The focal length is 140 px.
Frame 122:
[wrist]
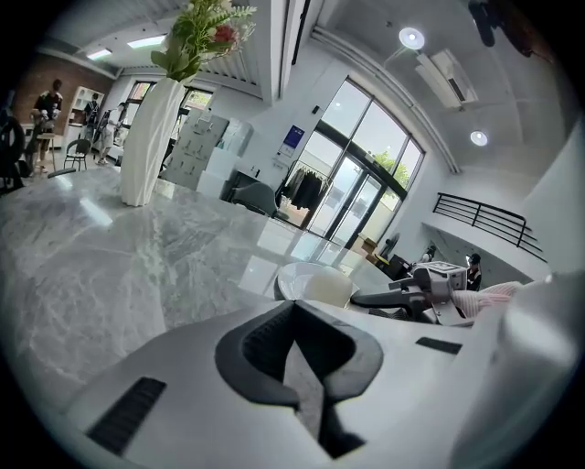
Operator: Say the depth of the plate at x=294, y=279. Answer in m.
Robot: Relative to the camera, the plate at x=294, y=279 sits at a depth of 0.24 m.
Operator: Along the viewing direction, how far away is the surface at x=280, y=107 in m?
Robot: The depth of the surface at x=280, y=107 is 2.31 m.
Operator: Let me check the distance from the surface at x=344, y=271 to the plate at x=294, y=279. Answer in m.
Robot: The actual distance between the surface at x=344, y=271 and the plate at x=294, y=279 is close to 0.23 m.
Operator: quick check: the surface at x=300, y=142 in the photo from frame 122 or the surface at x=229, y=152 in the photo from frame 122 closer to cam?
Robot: Between the surface at x=300, y=142 in the photo from frame 122 and the surface at x=229, y=152 in the photo from frame 122, the one that comes first in depth is the surface at x=229, y=152 in the photo from frame 122.
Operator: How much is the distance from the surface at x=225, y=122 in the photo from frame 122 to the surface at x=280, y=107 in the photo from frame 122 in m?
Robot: The surface at x=280, y=107 in the photo from frame 122 lies at a distance from the surface at x=225, y=122 in the photo from frame 122 of about 1.19 m.
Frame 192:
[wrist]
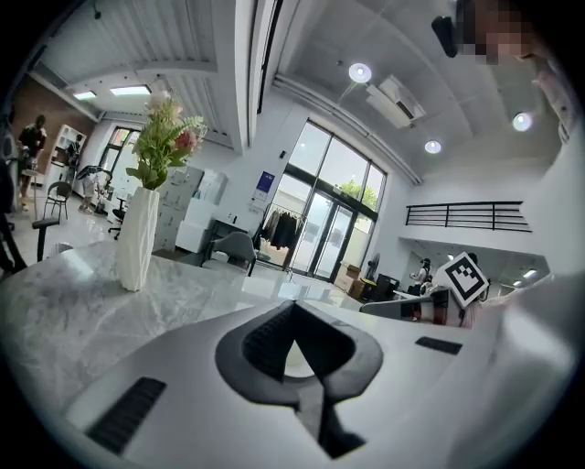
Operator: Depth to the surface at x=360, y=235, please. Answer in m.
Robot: From where the picture was taken, the surface at x=360, y=235 is about 4.23 m away.
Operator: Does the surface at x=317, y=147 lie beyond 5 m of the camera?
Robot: No
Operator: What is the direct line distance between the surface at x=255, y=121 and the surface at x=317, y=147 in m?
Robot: The segment joining the surface at x=255, y=121 and the surface at x=317, y=147 has a length of 2.04 m.
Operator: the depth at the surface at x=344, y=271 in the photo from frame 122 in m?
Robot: The z-distance from the camera to the surface at x=344, y=271 in the photo from frame 122 is 0.40 m.
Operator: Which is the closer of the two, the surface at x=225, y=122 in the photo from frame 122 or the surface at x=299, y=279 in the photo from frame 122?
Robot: Between the surface at x=225, y=122 in the photo from frame 122 and the surface at x=299, y=279 in the photo from frame 122, the one closer to the camera is the surface at x=299, y=279 in the photo from frame 122.
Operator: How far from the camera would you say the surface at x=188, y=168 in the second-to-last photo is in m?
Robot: The camera sees the surface at x=188, y=168 in the second-to-last photo at a depth of 2.17 m.
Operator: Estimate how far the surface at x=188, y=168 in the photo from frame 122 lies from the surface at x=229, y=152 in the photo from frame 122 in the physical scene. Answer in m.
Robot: The Euclidean distance from the surface at x=229, y=152 in the photo from frame 122 to the surface at x=188, y=168 in the photo from frame 122 measures 0.89 m.
